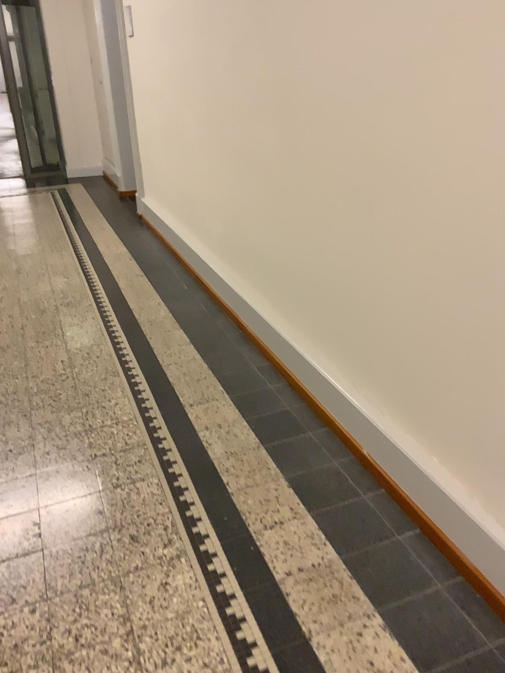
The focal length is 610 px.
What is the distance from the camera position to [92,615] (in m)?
1.65

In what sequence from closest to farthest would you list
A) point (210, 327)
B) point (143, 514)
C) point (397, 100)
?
point (397, 100) < point (143, 514) < point (210, 327)

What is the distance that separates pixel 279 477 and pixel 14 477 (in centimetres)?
95

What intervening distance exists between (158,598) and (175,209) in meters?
3.38

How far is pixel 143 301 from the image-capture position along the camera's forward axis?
12.1ft

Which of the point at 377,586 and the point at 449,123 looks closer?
the point at 449,123

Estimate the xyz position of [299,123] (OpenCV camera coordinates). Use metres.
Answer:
(0.17, -0.80, 2.25)

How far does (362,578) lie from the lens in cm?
171

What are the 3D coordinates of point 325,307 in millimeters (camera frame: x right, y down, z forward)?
(281, -112, 2346)

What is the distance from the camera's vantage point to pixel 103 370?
294 centimetres

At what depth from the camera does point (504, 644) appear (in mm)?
1495

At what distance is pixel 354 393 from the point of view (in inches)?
87.7

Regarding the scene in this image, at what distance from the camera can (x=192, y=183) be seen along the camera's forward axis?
389 cm

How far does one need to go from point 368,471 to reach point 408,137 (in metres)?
1.13

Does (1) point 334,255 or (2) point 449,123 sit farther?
(1) point 334,255

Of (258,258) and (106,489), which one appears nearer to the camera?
(106,489)

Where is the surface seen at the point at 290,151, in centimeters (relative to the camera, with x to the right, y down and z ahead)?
(15, -72, 237)

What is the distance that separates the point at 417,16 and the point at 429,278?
2.20ft

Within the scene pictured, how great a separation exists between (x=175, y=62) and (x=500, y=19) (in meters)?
2.95

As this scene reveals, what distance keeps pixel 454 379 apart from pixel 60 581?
4.07 ft

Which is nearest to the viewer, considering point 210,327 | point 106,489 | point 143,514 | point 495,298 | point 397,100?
point 495,298

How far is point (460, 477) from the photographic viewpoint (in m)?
1.71

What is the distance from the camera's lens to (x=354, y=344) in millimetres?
2190
